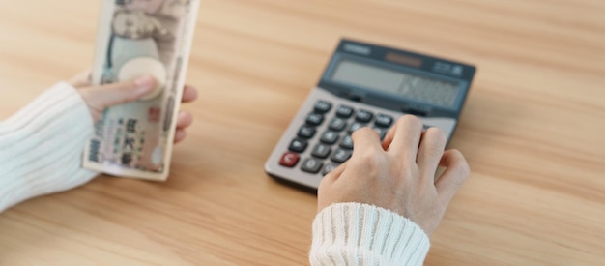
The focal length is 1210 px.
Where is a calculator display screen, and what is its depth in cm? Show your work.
Location: (396, 82)
Edges: (334, 69), (456, 96)
Apparent size = √((456 - 334)² + (96 - 69)²) = 125 px
Actual size ≈ 10.0 cm
Depth = focal length × actual size / apparent size = 1210 × 10.0 / 125 = 96.8 cm
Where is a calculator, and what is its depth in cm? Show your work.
Location: (365, 104)
Edges: (265, 164), (474, 66)
Apparent size = √((474 - 265)² + (164 - 66)²) = 231 px
Actual size ≈ 18.2 cm
Depth = focal length × actual size / apparent size = 1210 × 18.2 / 231 = 95.3 cm
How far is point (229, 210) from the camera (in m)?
0.88
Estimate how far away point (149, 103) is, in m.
0.92
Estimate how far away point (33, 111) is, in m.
0.89
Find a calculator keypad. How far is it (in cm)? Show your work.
Location: (331, 136)
Edges: (280, 163), (386, 114)
Apparent size = √((386 - 280)² + (163 - 114)²) = 117 px
Actual size ≈ 8.8 cm
Depth = focal length × actual size / apparent size = 1210 × 8.8 / 117 = 91.0 cm
